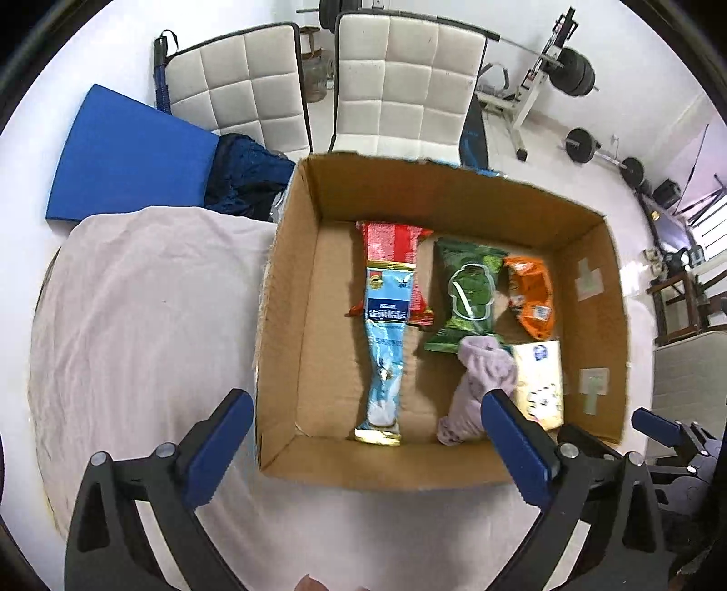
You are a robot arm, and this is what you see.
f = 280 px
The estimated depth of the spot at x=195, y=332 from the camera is 28.9 centimetres.
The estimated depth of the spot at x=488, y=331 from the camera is 25.9 centimetres.
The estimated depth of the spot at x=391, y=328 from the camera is 26.5 centimetres.
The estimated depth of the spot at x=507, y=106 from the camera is 132.2 centimetres.
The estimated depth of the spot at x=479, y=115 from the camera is 117.6 centimetres.
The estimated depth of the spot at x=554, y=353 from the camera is 24.2 centimetres.
